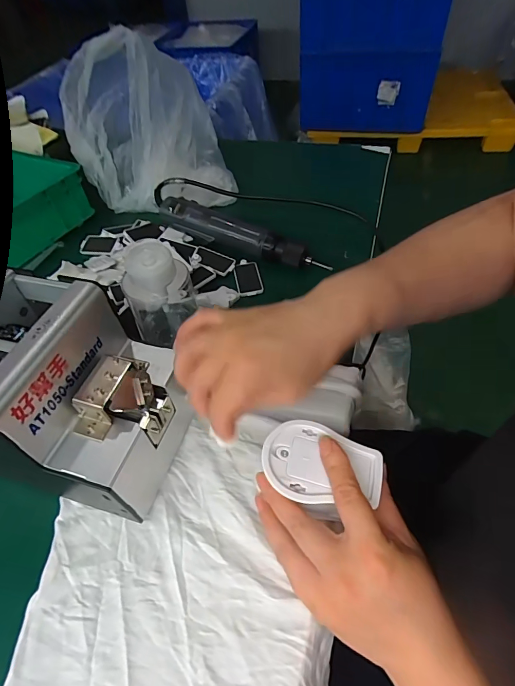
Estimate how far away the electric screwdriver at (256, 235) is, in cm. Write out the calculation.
Edge pixels: (159, 206), (332, 270)
True size across the view ≈ 25.3 cm
Apparent size = √((332 - 159)² + (270 - 206)²) = 184 px
Focal length ≈ 380 px
Distance = focal length · true size / apparent size = 380 · 25.3 / 184 = 52.2 cm
